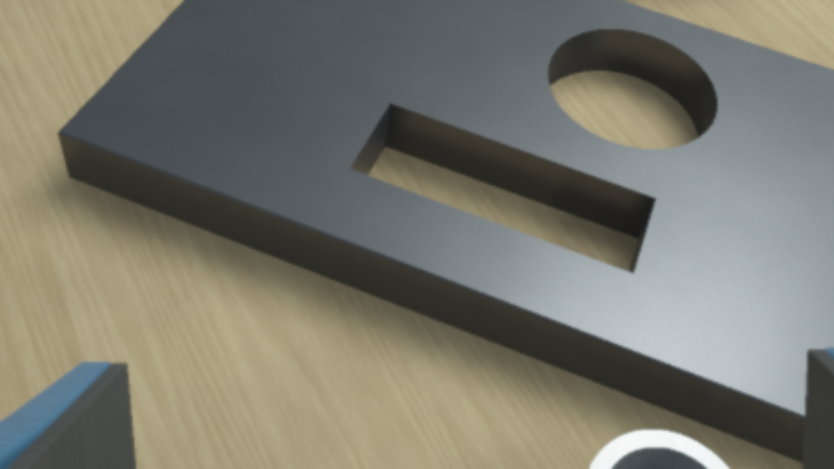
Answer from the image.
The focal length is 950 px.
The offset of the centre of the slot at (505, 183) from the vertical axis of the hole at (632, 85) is 5.5cm.
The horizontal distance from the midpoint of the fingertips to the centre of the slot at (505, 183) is 9.7cm.
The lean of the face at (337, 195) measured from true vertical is 90 degrees.
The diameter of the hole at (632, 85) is 4.9cm.
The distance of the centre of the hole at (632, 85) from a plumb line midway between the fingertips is 14.7cm.
